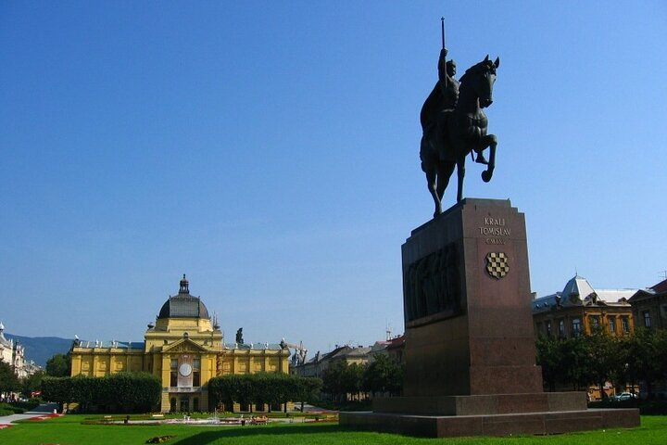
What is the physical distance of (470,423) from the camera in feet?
41.8

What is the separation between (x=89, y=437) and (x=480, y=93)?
27.0 metres

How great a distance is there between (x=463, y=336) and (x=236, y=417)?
51.5m

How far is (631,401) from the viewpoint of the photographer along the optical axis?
1721 inches

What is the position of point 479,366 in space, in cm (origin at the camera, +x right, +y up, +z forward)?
(314, -310, 1442)

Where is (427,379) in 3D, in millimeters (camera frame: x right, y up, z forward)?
(2347, -3920, 16734)

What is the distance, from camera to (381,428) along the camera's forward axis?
14.9 metres

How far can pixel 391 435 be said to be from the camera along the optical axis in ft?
44.0

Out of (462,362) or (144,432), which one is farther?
(144,432)

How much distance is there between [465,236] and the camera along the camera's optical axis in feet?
50.1

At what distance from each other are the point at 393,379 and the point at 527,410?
67.2 meters

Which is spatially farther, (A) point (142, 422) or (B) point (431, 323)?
(A) point (142, 422)

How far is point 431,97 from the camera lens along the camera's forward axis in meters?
19.2

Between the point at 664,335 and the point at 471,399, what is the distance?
131 ft

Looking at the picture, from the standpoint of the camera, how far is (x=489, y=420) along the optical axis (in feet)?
42.2

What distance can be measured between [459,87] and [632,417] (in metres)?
9.12

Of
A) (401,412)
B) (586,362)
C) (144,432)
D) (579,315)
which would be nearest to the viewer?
(401,412)

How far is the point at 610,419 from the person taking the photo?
1356 centimetres

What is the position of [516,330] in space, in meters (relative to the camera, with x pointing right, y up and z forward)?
(4.08, -2.40, 14.93)

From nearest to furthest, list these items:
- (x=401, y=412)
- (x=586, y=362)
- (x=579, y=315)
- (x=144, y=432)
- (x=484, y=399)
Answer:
(x=484, y=399)
(x=401, y=412)
(x=144, y=432)
(x=586, y=362)
(x=579, y=315)

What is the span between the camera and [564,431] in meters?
13.1

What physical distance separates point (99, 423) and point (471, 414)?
43506 mm

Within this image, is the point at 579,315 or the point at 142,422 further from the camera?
the point at 579,315
